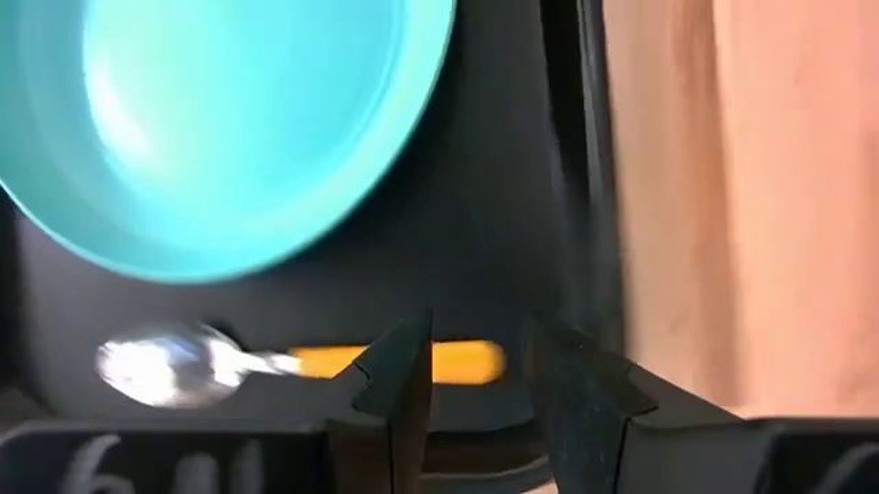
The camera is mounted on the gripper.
Compared with the jaws, the spoon @ column 172, row 364 is off to the left.
The approach-axis offset between the TCP and the tray @ column 477, row 239 is 100 mm.
Projected onto the approach axis, the distance from the fingertips to the spoon @ column 172, row 364 comes to 107 mm.
